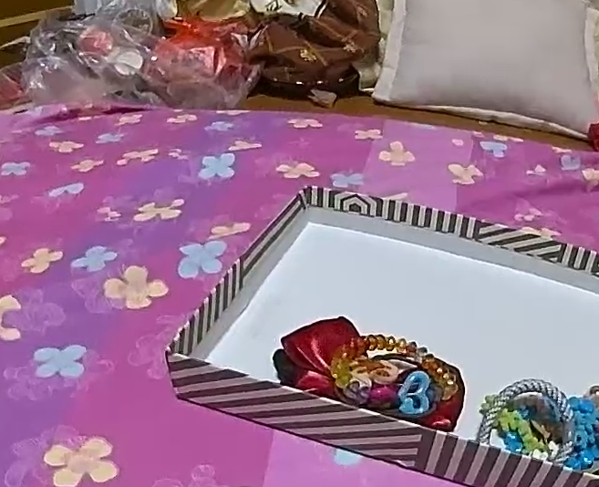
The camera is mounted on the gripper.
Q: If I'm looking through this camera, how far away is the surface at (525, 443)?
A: 27.6 cm
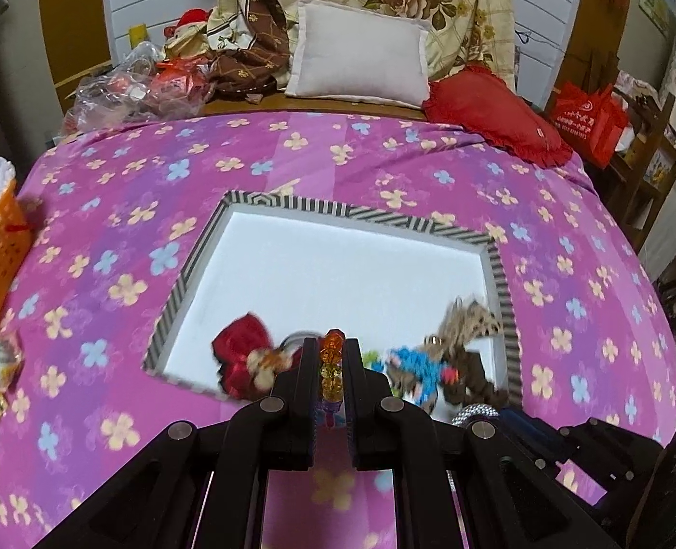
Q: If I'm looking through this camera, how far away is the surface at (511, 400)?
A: 22.2 cm
